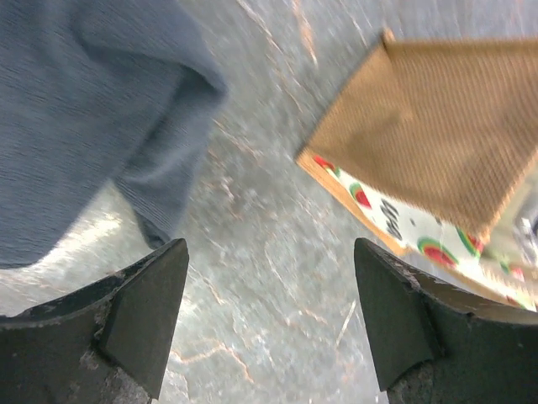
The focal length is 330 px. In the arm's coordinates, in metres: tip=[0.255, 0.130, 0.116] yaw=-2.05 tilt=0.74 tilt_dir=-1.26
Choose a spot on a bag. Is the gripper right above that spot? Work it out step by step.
Bag: pixel (437, 135)
Going straight down, the gripper lands at: (191, 185)
Offset right in the image ≈ 0.132 m
Offset up in the image ≈ 0.035 m
Image right, in the arm's axes = (cos(yaw), sin(yaw)) = (cos(-2.05), sin(-2.05)) = (-0.461, -0.887)
Image up, in the arm's axes = (-sin(yaw), cos(yaw)) = (0.887, -0.461)
Move = offset right × image right + offset up × image up = 0.132 × (-0.461, -0.887) + 0.035 × (0.887, -0.461) = (-0.030, -0.133) m
New position = tip + move = (0.255, 0.130) + (-0.030, -0.133) = (0.225, -0.003) m
Length of the move = √((-0.030)² + (-0.133)²) = 0.136 m
Lined up (within 0.02 m)? 0.136 ≥ 0.02, so no
